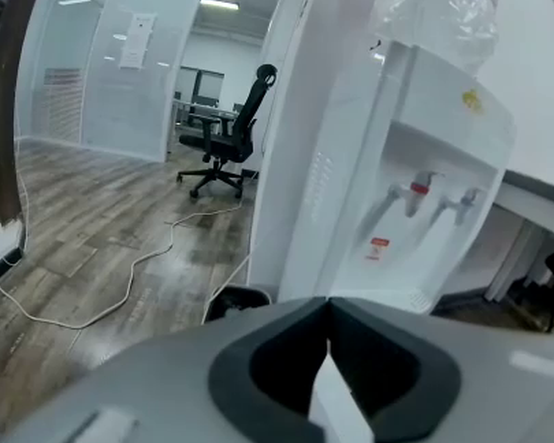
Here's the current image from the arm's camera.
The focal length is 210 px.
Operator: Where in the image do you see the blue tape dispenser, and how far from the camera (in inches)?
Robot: Not in the image
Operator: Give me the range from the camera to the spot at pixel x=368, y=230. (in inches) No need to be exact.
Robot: 12
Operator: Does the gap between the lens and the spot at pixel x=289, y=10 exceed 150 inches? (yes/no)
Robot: No
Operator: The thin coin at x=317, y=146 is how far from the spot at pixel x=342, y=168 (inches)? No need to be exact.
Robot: Not in frame
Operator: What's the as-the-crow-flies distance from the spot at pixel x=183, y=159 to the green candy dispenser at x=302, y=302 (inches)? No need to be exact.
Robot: Can't see any green candy dispenser
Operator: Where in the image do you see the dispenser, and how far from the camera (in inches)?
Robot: x=427, y=162, 10 inches
